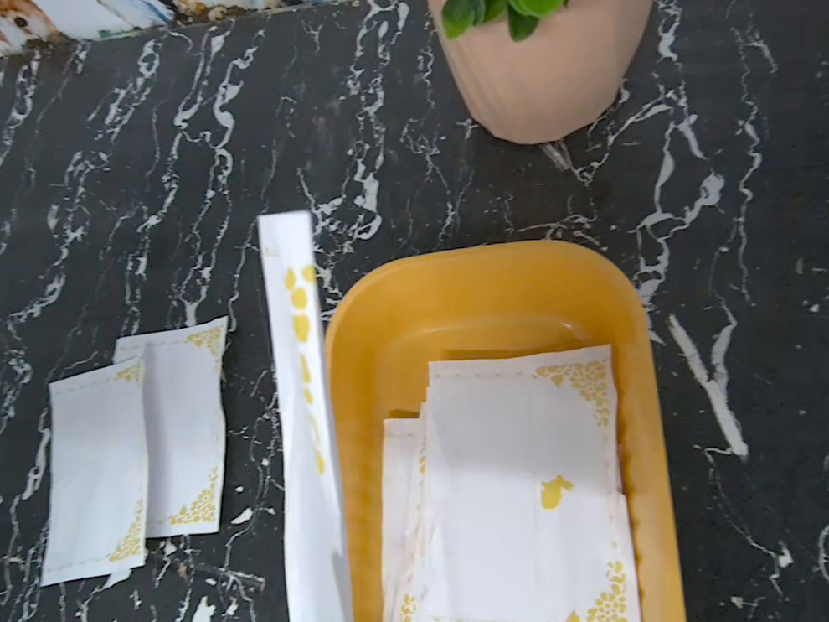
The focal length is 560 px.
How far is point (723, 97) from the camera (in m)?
0.353
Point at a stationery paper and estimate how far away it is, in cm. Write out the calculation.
Position in the image: (181, 354)
Endpoints: (170, 330), (187, 533)
Size in pixels = sqrt((187 - 170)**2 + (533 - 330)**2) = 204 px
Physical size ~ 14.4 cm
Distance from the camera = focal length * physical size / size in pixels = 560 * 14.4 / 204 = 39.5 cm
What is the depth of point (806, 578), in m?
0.269
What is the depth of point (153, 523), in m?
0.388
